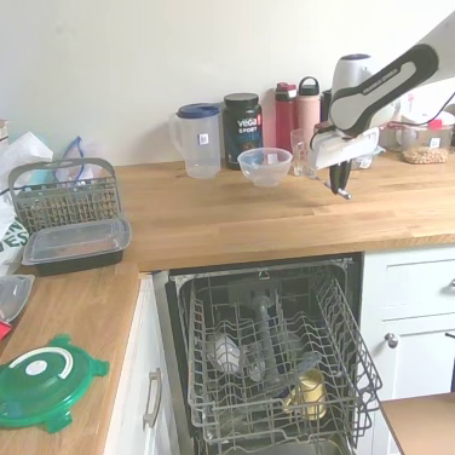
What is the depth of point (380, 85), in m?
0.898
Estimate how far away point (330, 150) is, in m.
1.134
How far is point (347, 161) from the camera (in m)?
1.191
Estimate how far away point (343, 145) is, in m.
1.149
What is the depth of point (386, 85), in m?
0.890
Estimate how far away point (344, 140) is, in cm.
113.2
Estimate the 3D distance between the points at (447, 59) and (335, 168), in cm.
42.0
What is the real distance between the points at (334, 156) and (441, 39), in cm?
39.0
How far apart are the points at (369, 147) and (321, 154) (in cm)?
15.8
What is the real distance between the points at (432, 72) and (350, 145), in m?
0.348
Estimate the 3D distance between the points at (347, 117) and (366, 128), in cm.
4.4
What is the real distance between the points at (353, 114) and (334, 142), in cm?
17.6
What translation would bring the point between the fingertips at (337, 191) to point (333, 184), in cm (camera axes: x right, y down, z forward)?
-1.2, -1.9, -1.4
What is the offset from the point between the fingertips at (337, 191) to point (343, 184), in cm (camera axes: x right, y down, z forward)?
1.2, -1.9, -1.9
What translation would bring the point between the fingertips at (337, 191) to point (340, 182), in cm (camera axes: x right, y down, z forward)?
0.4, -2.5, -2.8
